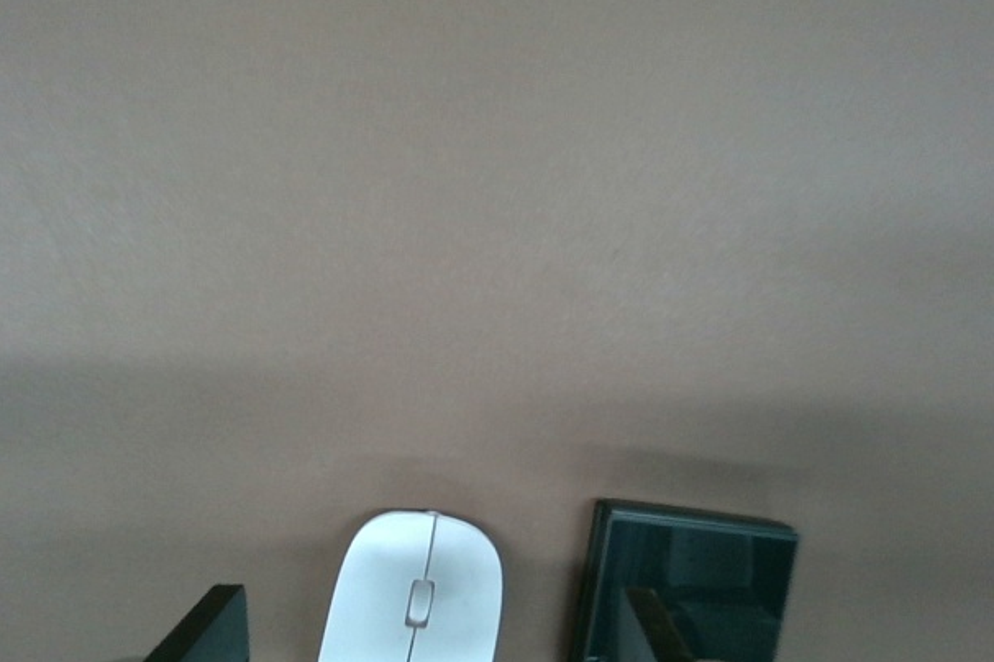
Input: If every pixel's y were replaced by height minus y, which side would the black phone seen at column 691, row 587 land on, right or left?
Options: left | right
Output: right
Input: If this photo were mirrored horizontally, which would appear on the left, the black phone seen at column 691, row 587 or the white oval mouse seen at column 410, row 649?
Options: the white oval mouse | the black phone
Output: the black phone
